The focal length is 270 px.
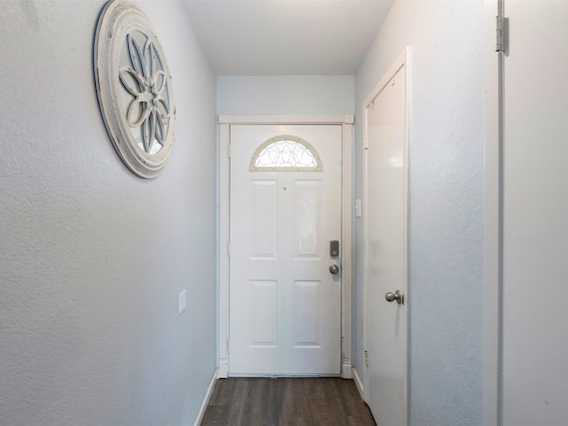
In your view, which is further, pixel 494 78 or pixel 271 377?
pixel 271 377

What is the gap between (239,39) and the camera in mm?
1700

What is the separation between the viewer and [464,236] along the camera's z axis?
87 cm

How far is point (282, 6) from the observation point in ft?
4.65

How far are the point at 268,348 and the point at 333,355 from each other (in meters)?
0.52

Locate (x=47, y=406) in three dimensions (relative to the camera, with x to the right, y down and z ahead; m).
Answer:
(-0.50, 0.41, 0.56)

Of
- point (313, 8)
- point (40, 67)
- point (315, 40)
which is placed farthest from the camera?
point (315, 40)

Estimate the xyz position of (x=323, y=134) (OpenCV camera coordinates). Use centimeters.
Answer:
(31, -63, 216)

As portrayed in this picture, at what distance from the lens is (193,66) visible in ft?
5.13

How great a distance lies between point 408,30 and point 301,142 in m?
1.04

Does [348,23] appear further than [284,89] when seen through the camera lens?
No

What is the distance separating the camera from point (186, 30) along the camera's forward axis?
1445 mm

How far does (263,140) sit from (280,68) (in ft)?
1.77

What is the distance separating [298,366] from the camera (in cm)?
215

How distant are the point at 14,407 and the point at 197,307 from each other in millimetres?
1166

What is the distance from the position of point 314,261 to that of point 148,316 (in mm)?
1378

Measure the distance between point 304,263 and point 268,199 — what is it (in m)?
0.59

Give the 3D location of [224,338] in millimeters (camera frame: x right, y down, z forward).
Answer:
(-476, 993, 2129)

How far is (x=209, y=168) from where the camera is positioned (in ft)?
6.30

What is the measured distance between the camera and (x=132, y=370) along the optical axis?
0.89m

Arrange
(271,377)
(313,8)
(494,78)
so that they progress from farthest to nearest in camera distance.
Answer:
(271,377) → (313,8) → (494,78)

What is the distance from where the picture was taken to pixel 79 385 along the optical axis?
2.13ft

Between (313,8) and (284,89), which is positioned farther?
(284,89)
